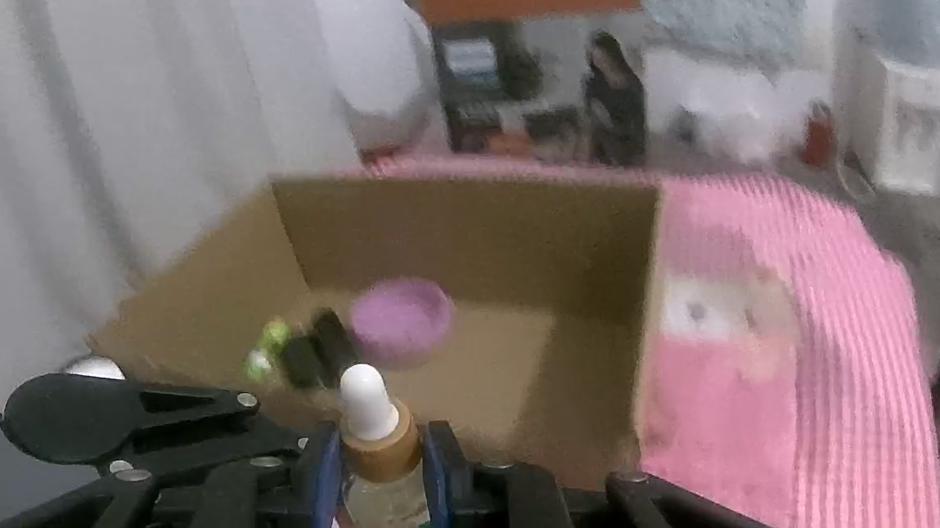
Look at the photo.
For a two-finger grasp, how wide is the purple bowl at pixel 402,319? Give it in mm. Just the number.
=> 77
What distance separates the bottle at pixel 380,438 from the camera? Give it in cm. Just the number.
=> 12.8
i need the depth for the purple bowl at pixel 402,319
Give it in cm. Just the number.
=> 46.9
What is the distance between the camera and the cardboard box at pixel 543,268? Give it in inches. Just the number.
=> 16.7
